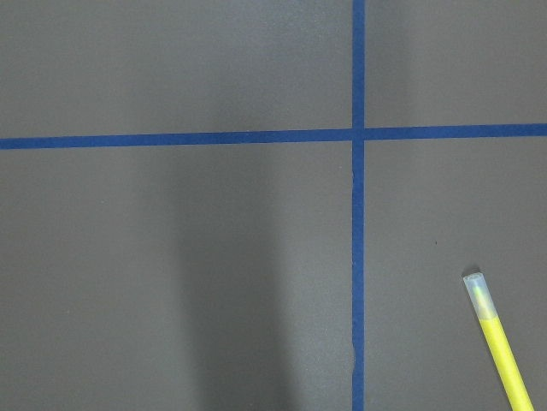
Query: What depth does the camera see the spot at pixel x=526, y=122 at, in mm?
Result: 320 mm
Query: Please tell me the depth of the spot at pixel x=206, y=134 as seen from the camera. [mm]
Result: 344 mm
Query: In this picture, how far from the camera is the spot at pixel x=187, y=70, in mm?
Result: 343 mm
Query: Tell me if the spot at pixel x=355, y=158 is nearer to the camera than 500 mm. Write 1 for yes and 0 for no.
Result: 1
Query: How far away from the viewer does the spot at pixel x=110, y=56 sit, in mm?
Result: 348 mm
